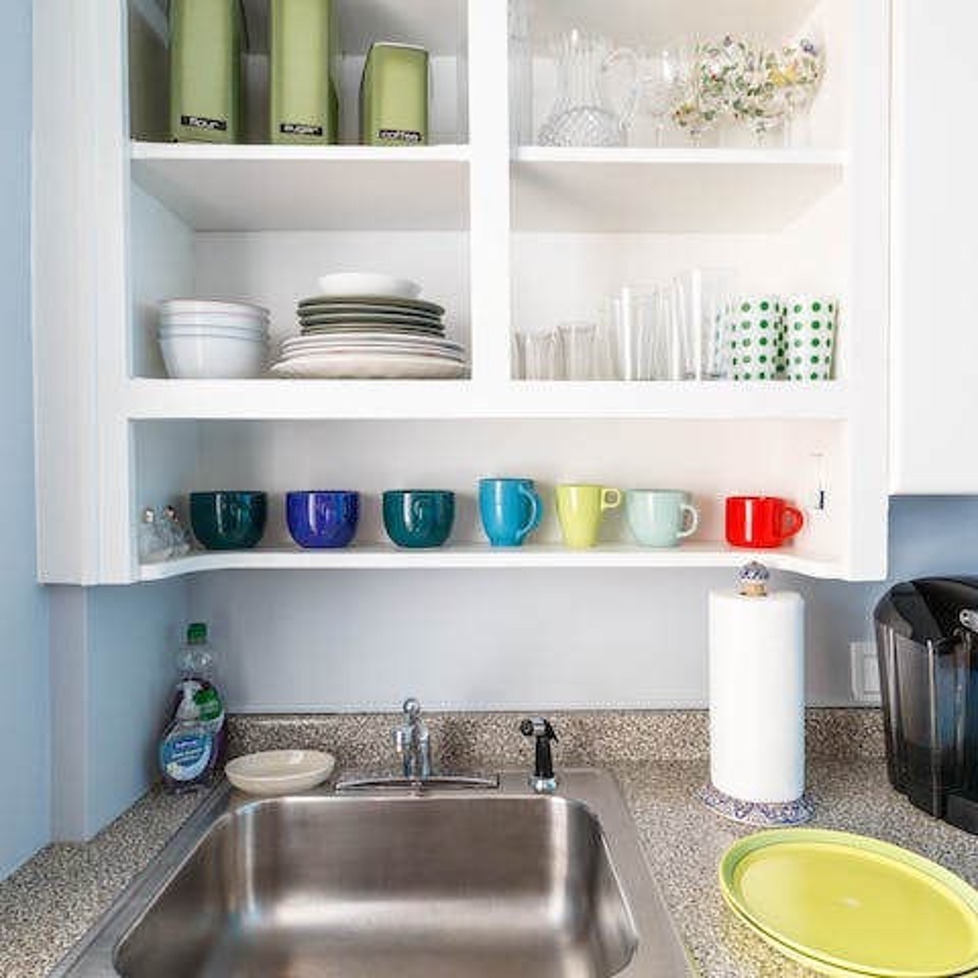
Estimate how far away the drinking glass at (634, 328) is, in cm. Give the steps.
Edge pixels: (634, 288), (634, 380)
True size ≈ 13.6 cm
Apparent size = 380 − 288 = 92 px
Focal length ≈ 800 px
Distance from the camera = focal length × true size / apparent size = 800 × 13.6 / 92 = 118.3 cm
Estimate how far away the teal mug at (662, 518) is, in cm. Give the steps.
Edge pixels: (625, 517), (699, 517)
True size ≈ 11.5 cm
Apparent size = 699 − 625 = 74 px
Distance from the camera = focal length × true size / apparent size = 800 × 11.5 / 74 = 124.3 cm
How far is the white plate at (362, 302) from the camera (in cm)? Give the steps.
Edge pixels: (299, 301), (443, 307)
True size ≈ 20.6 cm
Apparent size = √((443 − 299)² + (307 − 301)²) = 144 px
Distance from the camera = focal length × true size / apparent size = 800 × 20.6 / 144 = 114.4 cm
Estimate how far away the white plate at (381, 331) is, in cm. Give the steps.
Edge pixels: (300, 328), (444, 332)
True size ≈ 20.5 cm
Apparent size = √((444 − 300)² + (332 − 328)²) = 144 px
Distance from the camera = focal length × true size / apparent size = 800 × 20.5 / 144 = 113.9 cm
